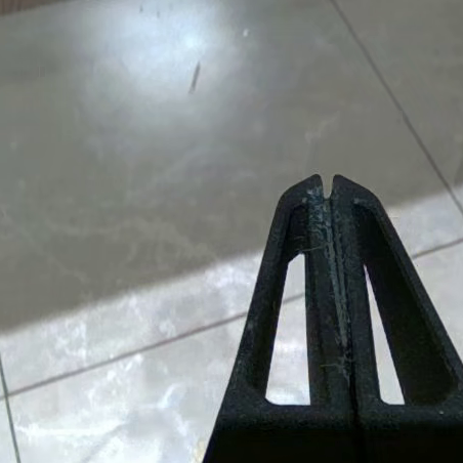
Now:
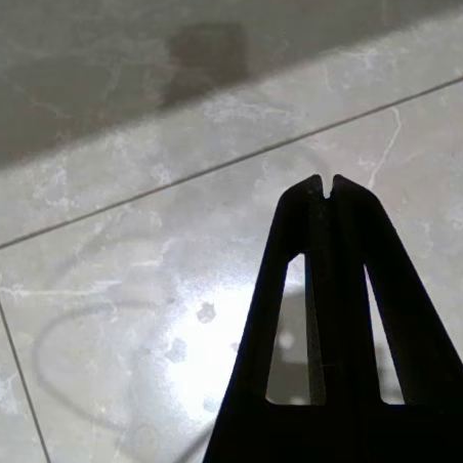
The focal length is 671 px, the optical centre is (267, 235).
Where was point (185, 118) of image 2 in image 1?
[191, 283]
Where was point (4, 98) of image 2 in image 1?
[38, 266]
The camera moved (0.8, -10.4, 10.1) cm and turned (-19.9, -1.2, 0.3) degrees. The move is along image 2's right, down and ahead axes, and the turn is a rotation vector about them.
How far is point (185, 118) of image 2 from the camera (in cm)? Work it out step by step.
In image 1: (191, 283)
Lens distortion: small
Corrected for the turn = (191, 283) rotated by (19.9, 1.2, -0.3) degrees = (202, 46)
Disparity in y = 46 - 118 = -72 px
Pixels from centre = 46 - 235 = -189 px
Depth = (focal length * move down - pixels from centre * move ahead) / disparity = (671 * (-10.4) - (-189) * 10.1) / (-72) = (-6978.4 - (-1908.9)) / (-72) = -5069.5 / (-72) = 70.4 cm
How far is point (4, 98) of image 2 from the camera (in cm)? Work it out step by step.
In image 1: (38, 266)
Lens distortion: small
Corrected for the turn = (38, 266) rotated by (19.9, 1.2, -0.3) degrees = (43, 28)
Disparity in y = 28 - 98 = -70 px
Pixels from centre = 28 - 235 = -207 px
Depth = (focal length * move down - pixels from centre * move ahead) / disparity = (671 * (-10.4) - (-207) * 10.1) / (-70) = (-6978.4 - (-2090.7)) / (-70) = -4887.7 / (-70) = 69.8 cm
